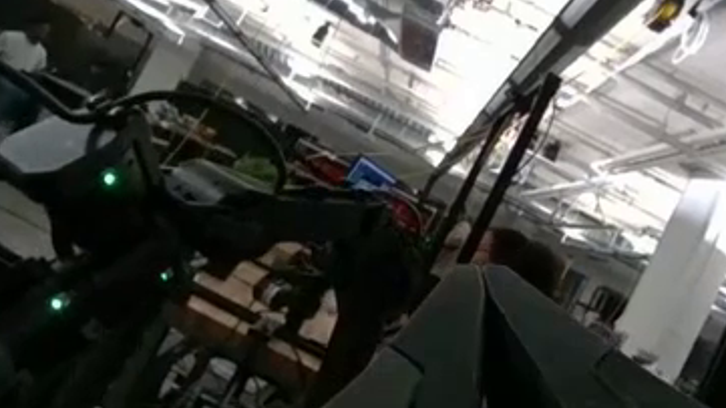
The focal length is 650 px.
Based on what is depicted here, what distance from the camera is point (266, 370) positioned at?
1.826 m

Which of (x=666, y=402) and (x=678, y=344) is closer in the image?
(x=666, y=402)

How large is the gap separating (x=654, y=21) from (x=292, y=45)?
3.125 m

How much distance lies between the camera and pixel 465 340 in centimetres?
7.6

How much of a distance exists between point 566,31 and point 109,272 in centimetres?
261.0

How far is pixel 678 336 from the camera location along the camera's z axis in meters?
4.580

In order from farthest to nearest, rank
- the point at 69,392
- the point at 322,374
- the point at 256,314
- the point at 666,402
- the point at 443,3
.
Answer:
the point at 443,3 > the point at 256,314 > the point at 322,374 > the point at 69,392 > the point at 666,402

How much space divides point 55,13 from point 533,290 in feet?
19.877

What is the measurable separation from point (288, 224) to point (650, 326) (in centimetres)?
481.1

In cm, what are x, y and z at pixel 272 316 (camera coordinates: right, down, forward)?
(-27.6, 35.0, 208.4)

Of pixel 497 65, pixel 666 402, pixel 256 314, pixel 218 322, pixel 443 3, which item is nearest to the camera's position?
pixel 666 402

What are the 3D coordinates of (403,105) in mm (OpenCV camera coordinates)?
(346, -825, 5426)

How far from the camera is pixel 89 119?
40.8cm

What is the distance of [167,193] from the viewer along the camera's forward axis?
0.443 metres

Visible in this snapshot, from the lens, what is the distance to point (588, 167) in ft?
17.692

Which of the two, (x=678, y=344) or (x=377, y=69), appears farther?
(x=377, y=69)

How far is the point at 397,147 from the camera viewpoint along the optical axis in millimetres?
5467

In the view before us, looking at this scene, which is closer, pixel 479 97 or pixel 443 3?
pixel 443 3

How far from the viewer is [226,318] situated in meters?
1.883

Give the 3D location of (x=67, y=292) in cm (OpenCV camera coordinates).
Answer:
(-17.4, 5.2, 40.6)

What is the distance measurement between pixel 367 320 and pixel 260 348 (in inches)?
48.67

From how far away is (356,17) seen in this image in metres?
5.132

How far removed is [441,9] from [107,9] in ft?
9.325
